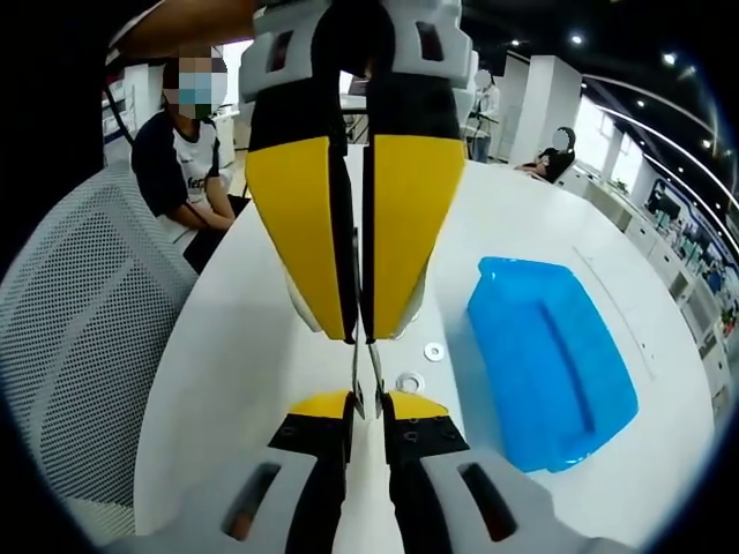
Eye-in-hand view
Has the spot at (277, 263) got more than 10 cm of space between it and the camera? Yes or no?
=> Yes
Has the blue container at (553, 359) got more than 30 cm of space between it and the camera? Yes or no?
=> No
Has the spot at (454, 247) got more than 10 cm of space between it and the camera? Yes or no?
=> Yes
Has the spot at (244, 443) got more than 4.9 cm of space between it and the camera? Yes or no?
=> Yes
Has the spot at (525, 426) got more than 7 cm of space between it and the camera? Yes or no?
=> Yes
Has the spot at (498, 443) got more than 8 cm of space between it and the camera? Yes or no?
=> Yes
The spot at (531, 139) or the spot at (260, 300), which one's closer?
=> The spot at (260, 300)
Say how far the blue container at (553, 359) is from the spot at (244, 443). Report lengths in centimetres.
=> About 25.7 cm
